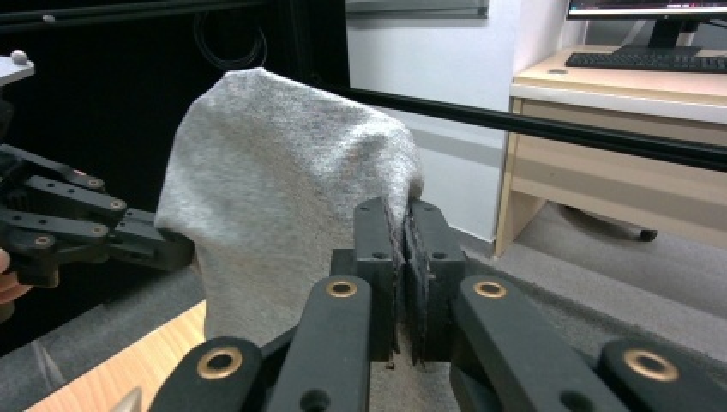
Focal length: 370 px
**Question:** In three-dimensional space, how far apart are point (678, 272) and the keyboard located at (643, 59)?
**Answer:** I'd say 0.79 meters.

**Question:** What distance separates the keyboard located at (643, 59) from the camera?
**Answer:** Approximately 1.14 meters.

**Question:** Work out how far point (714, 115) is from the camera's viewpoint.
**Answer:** Estimated at 0.87 meters.

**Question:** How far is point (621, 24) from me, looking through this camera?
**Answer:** Maybe 1.49 meters.

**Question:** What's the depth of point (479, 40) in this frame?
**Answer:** Estimated at 1.18 meters.

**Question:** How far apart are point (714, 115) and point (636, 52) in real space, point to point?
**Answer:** approx 0.49 meters

